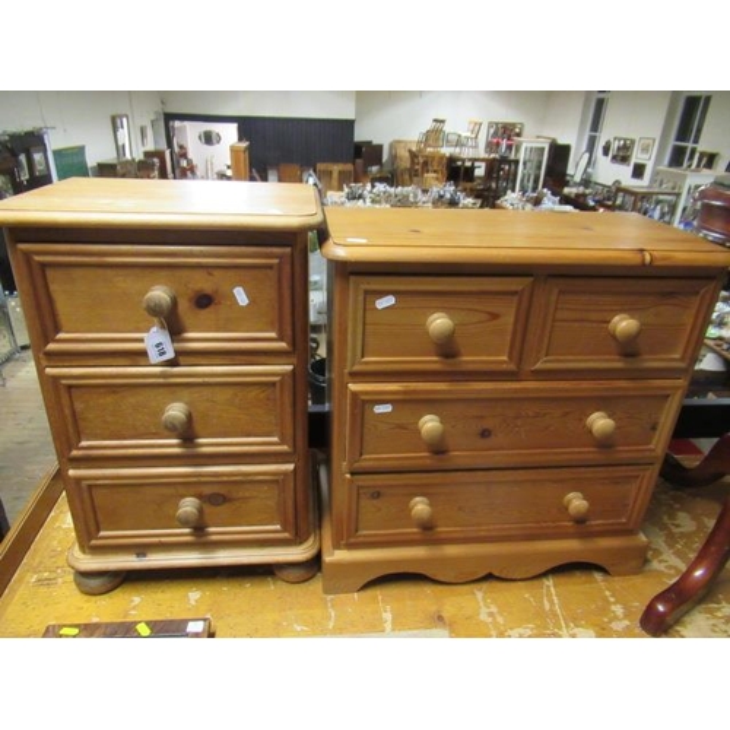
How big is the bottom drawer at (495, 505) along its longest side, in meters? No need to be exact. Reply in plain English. 0.6 m, roughly.
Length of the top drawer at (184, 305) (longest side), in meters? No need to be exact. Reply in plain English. I'd say 0.4 m.
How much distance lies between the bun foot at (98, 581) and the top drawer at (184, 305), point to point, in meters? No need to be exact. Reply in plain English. About 0.6 m.
